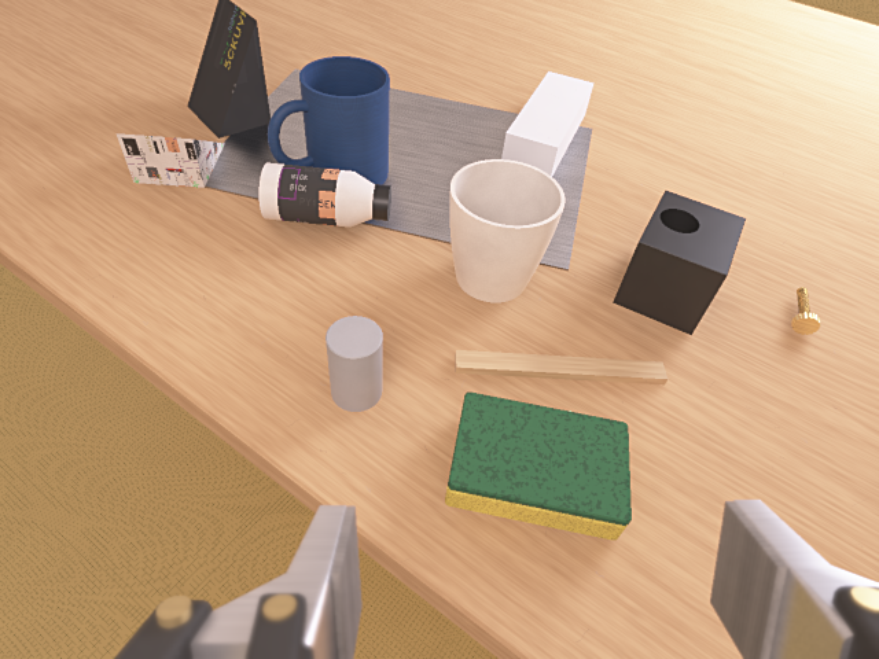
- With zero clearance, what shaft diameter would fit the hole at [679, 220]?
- ~1.2 inches
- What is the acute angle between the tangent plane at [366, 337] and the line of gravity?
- ~90°
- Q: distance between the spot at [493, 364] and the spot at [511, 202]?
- ~5.4 inches
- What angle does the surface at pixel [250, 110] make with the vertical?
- ~0°
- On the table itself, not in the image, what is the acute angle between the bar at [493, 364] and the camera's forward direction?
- ~86°
